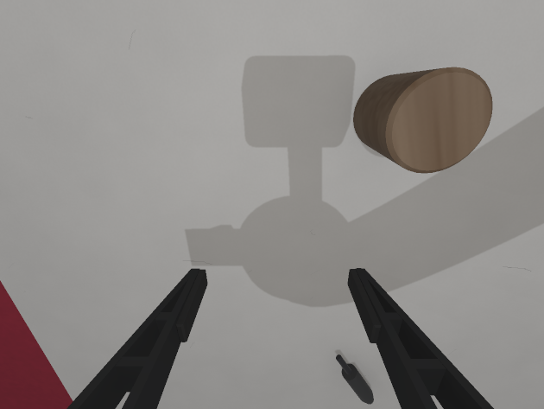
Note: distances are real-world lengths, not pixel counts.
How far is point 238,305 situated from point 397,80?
14.1 cm

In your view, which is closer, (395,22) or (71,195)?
(395,22)

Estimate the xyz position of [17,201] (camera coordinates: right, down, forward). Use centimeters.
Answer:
(-13.1, -0.1, 12.4)

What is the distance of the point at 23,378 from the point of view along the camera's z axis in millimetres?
1820

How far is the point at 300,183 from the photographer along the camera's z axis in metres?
0.117

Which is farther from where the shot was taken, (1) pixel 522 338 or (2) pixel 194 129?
(1) pixel 522 338

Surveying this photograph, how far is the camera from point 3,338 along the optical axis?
5.338 ft

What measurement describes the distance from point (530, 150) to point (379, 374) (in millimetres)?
169

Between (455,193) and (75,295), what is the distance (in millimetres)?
222

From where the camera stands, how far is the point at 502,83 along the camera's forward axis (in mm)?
97

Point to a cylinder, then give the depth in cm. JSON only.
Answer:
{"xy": [425, 117], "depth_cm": 6.9}

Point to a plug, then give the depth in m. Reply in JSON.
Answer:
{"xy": [356, 380], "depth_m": 0.166}

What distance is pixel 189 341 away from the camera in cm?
16.7

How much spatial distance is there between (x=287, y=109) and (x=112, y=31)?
0.073 meters

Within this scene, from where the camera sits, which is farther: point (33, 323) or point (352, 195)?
point (33, 323)

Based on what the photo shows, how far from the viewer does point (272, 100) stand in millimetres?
101

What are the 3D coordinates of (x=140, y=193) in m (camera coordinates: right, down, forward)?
(-0.066, -0.006, 0.120)

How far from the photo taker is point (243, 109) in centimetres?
10.3

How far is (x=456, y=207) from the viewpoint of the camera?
12.0 cm
